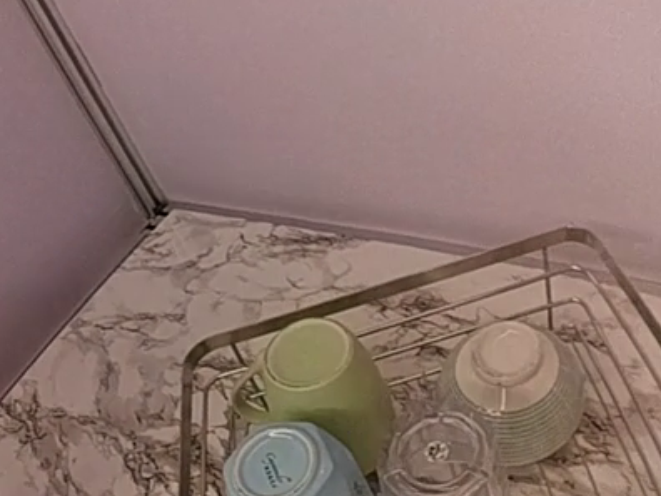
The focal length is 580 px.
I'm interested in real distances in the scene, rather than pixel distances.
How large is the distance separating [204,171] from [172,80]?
0.137 m

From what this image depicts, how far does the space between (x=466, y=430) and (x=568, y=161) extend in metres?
0.262

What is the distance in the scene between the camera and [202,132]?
0.682 m

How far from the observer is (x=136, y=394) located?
1.762 ft

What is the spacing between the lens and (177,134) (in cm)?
70.6

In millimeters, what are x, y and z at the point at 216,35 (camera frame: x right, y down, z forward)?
(-112, -219, 556)

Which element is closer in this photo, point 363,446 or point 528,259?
point 363,446

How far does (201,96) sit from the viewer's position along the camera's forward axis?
2.079 ft

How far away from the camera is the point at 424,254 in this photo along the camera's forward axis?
57.2 cm

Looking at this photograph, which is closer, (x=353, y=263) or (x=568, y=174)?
(x=568, y=174)

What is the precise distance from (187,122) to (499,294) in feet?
1.370

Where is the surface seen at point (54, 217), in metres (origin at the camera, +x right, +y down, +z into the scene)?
(-0.364, -0.045, 0.702)

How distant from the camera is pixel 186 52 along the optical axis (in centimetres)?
59.4

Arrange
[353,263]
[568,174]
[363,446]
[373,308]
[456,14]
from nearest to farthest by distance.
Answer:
[363,446]
[456,14]
[568,174]
[373,308]
[353,263]

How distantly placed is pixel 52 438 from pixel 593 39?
60.7 centimetres

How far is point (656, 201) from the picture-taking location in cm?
42.8

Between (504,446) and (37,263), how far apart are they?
2.012 ft

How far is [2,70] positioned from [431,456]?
2.133ft

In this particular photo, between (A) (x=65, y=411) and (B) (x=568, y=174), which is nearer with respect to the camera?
(B) (x=568, y=174)

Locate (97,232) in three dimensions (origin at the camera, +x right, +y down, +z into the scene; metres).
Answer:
(-0.327, -0.025, 0.765)

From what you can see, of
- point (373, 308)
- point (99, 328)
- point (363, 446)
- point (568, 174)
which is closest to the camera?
point (363, 446)

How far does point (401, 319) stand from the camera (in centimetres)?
51.6

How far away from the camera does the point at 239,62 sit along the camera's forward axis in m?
0.568
